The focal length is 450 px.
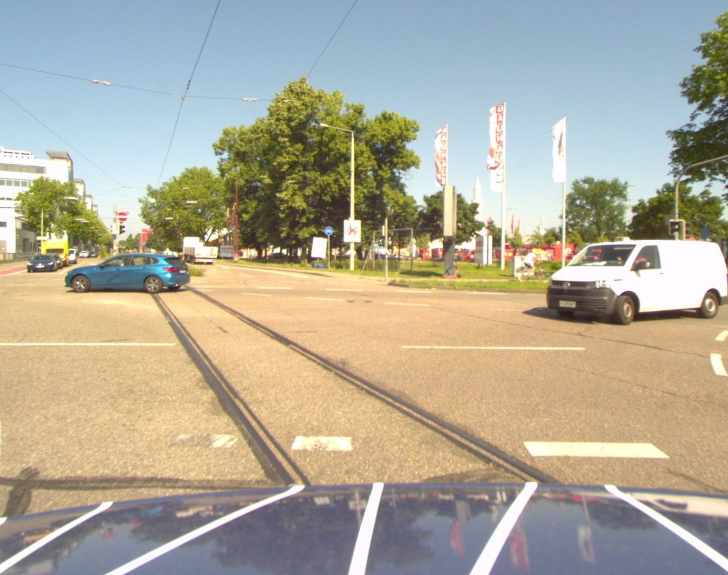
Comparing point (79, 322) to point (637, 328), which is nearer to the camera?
point (637, 328)

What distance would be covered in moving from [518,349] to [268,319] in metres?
5.98

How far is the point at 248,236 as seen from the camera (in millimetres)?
74550

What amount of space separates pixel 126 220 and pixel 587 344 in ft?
86.3

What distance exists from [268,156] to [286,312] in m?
67.2

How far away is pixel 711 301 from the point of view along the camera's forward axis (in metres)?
10.8

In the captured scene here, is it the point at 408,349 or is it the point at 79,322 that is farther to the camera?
the point at 79,322

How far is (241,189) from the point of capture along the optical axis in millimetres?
69812

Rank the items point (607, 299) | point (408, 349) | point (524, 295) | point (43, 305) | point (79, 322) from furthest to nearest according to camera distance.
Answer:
point (524, 295), point (43, 305), point (79, 322), point (607, 299), point (408, 349)

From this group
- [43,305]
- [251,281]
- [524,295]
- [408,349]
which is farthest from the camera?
[251,281]

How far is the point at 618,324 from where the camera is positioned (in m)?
10.0

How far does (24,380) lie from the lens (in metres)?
6.15

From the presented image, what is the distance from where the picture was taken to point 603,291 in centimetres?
1014

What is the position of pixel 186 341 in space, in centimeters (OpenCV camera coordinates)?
(-325, 97, 852)

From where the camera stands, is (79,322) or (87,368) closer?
(87,368)

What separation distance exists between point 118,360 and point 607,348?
8.53 metres

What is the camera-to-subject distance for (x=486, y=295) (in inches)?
752

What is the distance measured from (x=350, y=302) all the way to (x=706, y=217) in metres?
29.9

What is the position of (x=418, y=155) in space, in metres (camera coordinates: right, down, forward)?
(6.49, -15.71, 52.46)

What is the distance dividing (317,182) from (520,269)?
3462cm

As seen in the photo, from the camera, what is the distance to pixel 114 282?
54.4 feet

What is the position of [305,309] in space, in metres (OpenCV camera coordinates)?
(-1.65, 0.61, 13.11)

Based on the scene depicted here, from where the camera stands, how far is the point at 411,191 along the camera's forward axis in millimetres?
52875
